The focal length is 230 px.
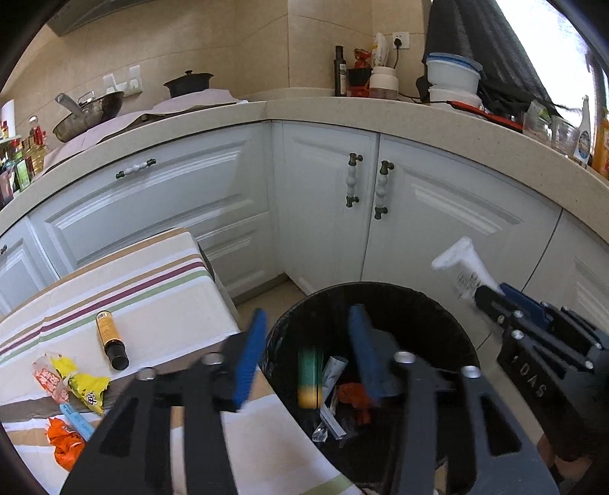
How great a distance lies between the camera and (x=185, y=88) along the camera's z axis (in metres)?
0.594

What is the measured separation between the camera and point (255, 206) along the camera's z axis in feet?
2.514

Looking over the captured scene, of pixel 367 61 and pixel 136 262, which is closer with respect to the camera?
pixel 136 262

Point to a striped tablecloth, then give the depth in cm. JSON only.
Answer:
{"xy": [152, 289], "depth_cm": 22.6}

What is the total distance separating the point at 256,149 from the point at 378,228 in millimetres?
448

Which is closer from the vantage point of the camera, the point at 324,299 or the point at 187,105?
the point at 324,299

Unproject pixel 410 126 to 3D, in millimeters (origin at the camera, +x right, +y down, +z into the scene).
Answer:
(158, -199, 295)

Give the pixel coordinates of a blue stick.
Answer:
(76,419)

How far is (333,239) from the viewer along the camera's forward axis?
0.623 metres

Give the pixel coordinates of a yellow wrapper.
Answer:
(84, 385)

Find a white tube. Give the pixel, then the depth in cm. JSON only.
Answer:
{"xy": [463, 266], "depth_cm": 15.1}

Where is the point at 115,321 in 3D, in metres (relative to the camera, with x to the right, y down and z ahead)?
(-0.214, 0.073, 0.185)

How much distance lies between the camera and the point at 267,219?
0.821m

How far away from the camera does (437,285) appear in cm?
40.0

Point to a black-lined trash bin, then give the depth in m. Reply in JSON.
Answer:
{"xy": [381, 286], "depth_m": 0.322}

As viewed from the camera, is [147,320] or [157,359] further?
[147,320]

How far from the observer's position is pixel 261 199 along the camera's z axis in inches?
30.09

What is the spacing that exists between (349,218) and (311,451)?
48.7 centimetres

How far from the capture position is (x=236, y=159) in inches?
25.05

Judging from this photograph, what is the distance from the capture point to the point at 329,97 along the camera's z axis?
0.393m

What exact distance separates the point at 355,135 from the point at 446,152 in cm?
19.4

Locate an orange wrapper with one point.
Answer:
(65, 446)

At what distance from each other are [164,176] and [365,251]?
56.9cm
